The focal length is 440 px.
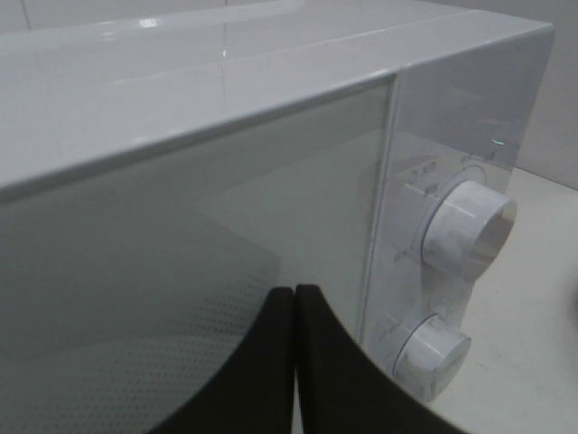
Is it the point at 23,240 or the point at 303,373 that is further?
the point at 303,373

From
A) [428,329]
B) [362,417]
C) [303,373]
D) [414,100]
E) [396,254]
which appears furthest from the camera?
[428,329]

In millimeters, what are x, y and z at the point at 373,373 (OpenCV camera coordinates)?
(15, 30, 77)

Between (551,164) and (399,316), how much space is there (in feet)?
1.540

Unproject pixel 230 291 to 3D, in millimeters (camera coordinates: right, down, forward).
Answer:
(-13, 22, 102)

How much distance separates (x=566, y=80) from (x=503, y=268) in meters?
0.240

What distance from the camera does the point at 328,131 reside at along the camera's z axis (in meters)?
0.101

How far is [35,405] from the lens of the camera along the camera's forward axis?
81 mm

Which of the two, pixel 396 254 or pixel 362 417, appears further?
pixel 396 254

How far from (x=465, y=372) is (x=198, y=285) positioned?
28.0cm

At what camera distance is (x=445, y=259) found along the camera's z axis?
0.483ft

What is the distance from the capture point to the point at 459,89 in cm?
12.9

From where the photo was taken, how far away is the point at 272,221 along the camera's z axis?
0.334 feet

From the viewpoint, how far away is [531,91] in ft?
0.541

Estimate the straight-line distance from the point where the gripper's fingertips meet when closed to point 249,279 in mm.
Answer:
22

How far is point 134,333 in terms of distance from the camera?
89mm

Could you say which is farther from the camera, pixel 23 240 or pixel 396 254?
pixel 396 254

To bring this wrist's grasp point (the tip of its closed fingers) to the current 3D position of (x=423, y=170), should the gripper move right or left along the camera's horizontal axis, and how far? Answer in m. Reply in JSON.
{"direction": "right", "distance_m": 0.041}

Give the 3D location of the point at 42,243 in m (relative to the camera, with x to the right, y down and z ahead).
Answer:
(-0.038, 0.007, 0.070)

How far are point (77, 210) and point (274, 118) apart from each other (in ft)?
0.130

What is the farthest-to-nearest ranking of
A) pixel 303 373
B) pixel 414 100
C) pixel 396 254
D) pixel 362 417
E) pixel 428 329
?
1. pixel 428 329
2. pixel 396 254
3. pixel 414 100
4. pixel 303 373
5. pixel 362 417

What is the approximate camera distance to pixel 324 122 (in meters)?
0.099

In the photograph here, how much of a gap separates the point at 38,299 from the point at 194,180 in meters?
0.032

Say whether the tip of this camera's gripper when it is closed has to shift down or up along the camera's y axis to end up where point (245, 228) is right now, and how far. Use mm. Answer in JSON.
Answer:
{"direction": "up", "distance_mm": 25}

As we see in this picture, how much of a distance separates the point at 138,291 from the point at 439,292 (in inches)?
5.45

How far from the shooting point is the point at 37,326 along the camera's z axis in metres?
0.075

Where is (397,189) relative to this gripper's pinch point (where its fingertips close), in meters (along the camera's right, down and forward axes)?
(0.032, -0.034, 0.009)
